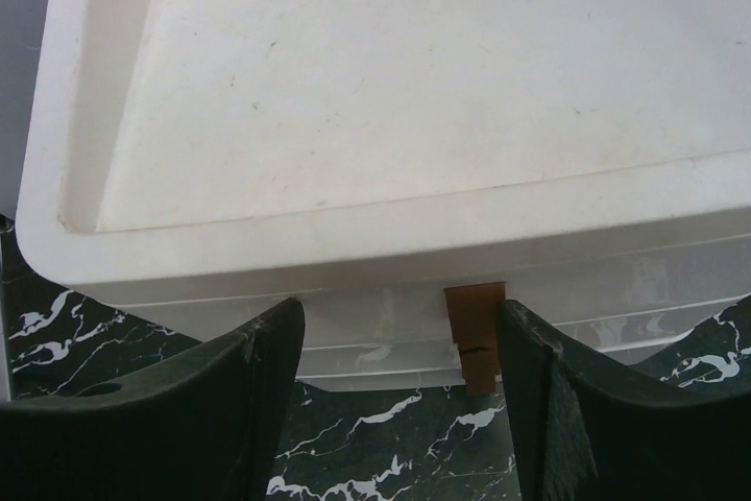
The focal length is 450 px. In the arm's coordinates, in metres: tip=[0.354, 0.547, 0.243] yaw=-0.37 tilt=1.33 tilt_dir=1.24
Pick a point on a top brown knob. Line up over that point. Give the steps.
Top brown knob: pixel (476, 334)
Going straight down, the gripper lands at: (397, 308)
Gap right in the picture ≈ 0.025 m
Gap up in the picture ≈ -0.004 m
Picture right, in the arm's axes = (cos(yaw), sin(yaw)) = (cos(-0.37), sin(-0.37)) = (0.932, -0.362)
Picture up, in the arm's axes = (-sin(yaw), cos(yaw)) = (0.362, 0.932)
Move = gap right × picture right + gap up × picture up = 0.025 × (0.932, -0.362) + (-0.004) × (0.362, 0.932) = (0.022, -0.013) m
Target = tip + move = (0.354, 0.547) + (0.022, -0.013) = (0.376, 0.534) m
Distance to move = √(0.022² + (-0.013)²) = 0.026 m
Lined up before moving (within 0.02 m)? 0.026 ≥ 0.02, so no
